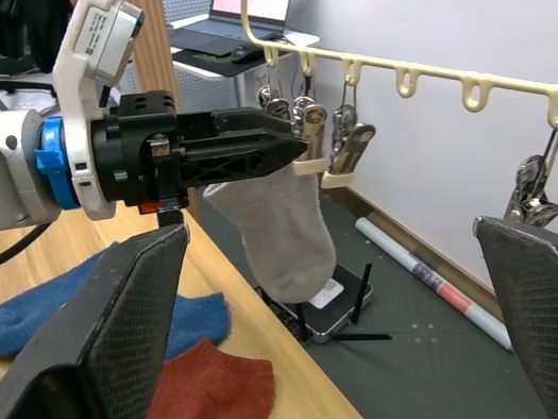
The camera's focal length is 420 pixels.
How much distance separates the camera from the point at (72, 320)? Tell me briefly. In camera coordinates, the point at (72, 320) has a depth of 6.5cm.
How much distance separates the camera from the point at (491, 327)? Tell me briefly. In camera coordinates, the point at (491, 327) has a depth of 103.3cm.
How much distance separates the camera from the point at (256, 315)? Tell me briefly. In camera coordinates, the point at (256, 315) has a depth of 38.1cm.
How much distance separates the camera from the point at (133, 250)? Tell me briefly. In camera coordinates, the point at (133, 250) has a depth of 8.2cm.
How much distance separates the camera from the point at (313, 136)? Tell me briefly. In camera coordinates, the point at (313, 136) has a depth of 25.1cm.
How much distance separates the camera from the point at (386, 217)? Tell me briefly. In camera coordinates, the point at (386, 217) has a depth of 130.9cm.
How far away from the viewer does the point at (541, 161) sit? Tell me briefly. The point at (541, 161) lies at roughly 18.3cm from the camera.
